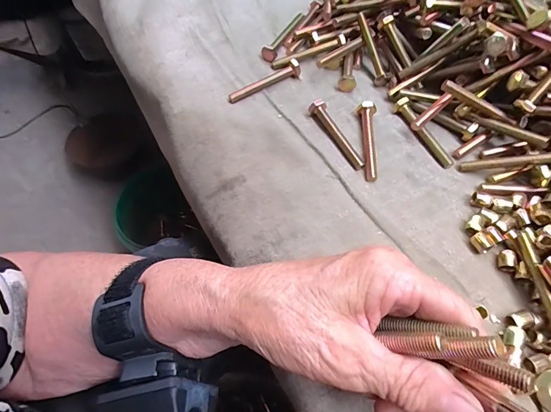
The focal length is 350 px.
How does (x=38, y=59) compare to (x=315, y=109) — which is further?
(x=38, y=59)

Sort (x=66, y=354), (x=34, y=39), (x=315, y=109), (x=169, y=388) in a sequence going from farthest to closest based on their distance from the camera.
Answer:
(x=34, y=39), (x=315, y=109), (x=66, y=354), (x=169, y=388)

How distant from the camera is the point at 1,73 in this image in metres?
1.09

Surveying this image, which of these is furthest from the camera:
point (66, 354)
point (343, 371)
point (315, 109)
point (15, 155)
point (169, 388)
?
point (15, 155)

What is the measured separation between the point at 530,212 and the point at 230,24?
29.5cm

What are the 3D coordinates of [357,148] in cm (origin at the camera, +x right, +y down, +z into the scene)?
(6.2, -4.3, 26.8)

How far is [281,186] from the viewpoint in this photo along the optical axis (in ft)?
0.82

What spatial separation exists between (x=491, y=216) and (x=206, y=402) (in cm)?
20.5

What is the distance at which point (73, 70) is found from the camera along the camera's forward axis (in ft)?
3.47

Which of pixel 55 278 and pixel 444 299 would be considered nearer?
pixel 444 299

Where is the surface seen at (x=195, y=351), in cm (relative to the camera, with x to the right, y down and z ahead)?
(-4.5, 8.3, 20.1)

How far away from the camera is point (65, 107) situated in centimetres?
98.3

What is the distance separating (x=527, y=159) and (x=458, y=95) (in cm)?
6.3

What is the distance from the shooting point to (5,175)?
88.7cm

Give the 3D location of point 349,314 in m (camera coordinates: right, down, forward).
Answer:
(0.030, 0.043, 0.142)

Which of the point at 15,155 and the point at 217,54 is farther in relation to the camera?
the point at 15,155

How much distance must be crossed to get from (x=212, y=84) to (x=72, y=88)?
885mm

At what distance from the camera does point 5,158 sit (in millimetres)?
901

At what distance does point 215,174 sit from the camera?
0.26m

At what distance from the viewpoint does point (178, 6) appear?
35.7 cm

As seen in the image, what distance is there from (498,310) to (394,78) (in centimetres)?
19.2

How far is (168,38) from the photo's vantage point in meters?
0.33

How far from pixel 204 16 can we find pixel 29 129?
86.0 cm
